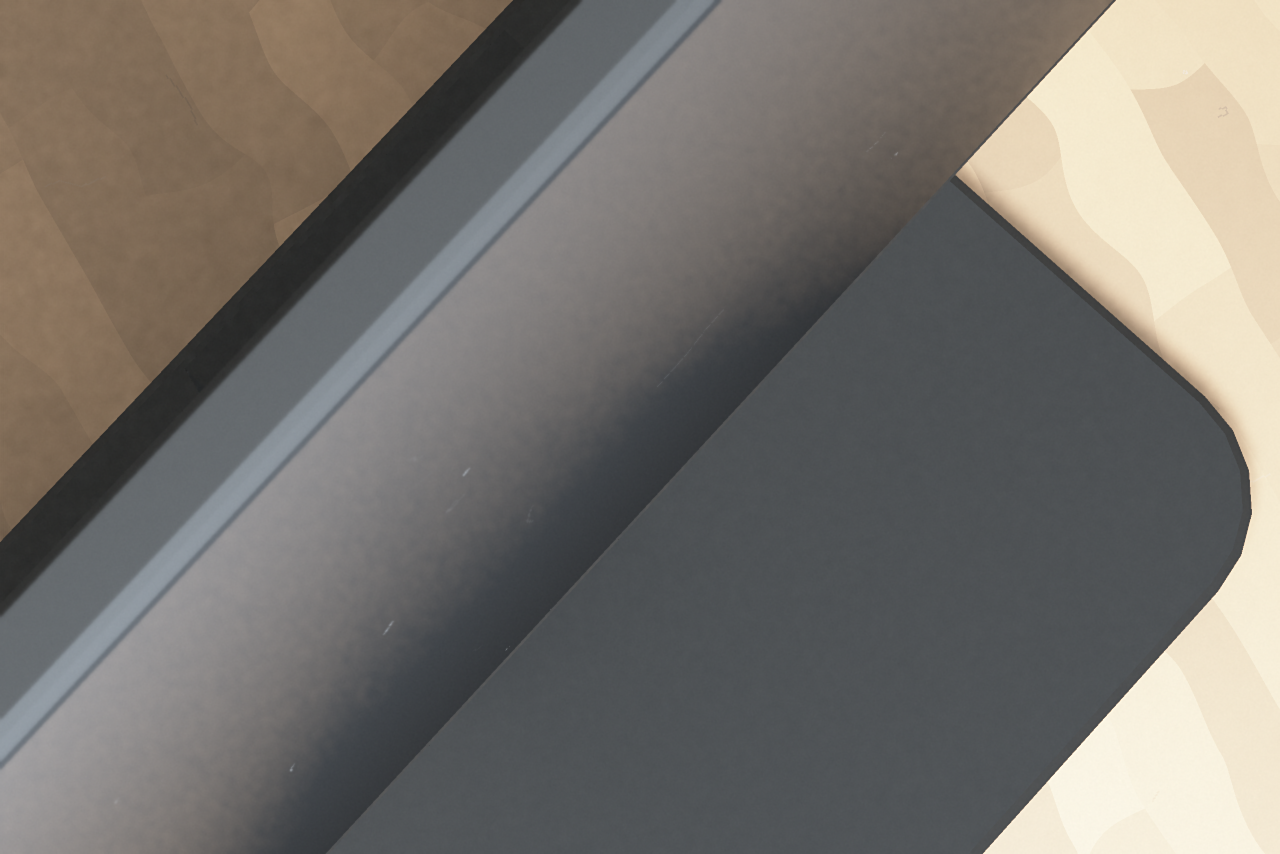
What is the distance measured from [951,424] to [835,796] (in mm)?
71

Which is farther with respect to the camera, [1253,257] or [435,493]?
[1253,257]

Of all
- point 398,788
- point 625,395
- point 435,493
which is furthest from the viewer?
point 398,788

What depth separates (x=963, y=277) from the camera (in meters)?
0.757

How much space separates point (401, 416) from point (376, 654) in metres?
0.128

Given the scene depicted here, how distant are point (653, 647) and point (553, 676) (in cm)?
1.9

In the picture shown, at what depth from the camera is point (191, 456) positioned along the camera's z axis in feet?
1.147

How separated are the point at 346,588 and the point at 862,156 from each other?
0.424 ft

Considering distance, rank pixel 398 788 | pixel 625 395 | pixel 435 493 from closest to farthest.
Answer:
pixel 435 493 < pixel 625 395 < pixel 398 788

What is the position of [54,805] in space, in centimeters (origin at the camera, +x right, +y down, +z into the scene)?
(-5.6, 3.6, 39.3)

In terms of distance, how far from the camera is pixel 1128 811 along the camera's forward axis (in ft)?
2.470

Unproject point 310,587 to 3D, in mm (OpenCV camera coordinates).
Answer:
(-34, 17, 425)

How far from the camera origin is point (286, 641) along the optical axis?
0.440m

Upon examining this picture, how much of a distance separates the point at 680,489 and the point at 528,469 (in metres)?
0.249

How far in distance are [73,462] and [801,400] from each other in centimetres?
13.5

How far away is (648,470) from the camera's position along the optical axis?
24.66 inches

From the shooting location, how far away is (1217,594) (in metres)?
0.759

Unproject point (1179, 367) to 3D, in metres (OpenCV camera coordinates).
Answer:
(0.100, -0.011, 0.765)

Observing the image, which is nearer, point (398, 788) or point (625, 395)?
point (625, 395)

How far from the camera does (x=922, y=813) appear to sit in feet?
2.436

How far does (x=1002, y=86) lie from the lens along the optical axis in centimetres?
63.5

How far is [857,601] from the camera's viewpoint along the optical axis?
2.455ft
